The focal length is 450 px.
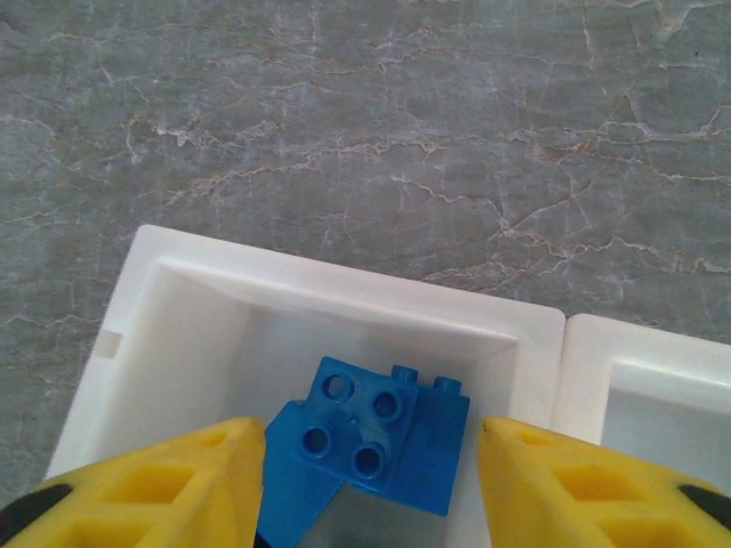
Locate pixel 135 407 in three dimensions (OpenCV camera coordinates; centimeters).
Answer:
(-6.8, 4.0, 12.8)

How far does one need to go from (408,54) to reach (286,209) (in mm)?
102

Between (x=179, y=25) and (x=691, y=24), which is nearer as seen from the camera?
(x=691, y=24)

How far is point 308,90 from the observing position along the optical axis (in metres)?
0.227

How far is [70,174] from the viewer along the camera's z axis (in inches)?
8.97

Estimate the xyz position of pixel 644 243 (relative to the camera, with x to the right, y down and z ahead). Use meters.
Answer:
(0.119, -0.011, 0.192)

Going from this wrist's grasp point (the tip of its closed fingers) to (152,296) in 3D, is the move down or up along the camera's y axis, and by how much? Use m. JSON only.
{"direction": "up", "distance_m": 0.028}

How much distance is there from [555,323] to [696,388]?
1.56 inches

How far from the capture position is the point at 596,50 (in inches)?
8.57

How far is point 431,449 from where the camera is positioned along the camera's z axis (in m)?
0.145

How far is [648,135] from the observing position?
8.03 inches

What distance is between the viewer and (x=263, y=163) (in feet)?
0.717

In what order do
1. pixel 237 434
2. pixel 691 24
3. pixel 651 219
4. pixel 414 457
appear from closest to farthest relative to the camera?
1. pixel 237 434
2. pixel 414 457
3. pixel 651 219
4. pixel 691 24

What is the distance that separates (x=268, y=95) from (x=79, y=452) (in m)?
0.180

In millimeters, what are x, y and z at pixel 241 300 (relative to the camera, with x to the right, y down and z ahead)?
(-51, 12, 177)

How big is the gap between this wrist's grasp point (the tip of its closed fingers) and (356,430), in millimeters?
39

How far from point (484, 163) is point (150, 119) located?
17.3cm

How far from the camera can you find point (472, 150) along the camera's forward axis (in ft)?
0.690

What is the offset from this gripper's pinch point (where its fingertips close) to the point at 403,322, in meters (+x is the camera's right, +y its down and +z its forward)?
(0.009, -0.021, 0.031)

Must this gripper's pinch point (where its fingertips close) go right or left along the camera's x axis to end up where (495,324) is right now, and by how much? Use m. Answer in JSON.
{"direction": "right", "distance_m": 0.031}

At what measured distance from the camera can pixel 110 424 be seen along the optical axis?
119mm

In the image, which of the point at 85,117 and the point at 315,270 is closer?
the point at 315,270

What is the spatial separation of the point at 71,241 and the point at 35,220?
24 millimetres

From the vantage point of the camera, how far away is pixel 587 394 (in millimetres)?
105

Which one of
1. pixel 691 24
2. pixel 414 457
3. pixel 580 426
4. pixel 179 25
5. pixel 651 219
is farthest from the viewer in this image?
pixel 179 25

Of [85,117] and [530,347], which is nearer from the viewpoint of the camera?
[530,347]

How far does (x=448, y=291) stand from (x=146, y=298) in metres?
0.083
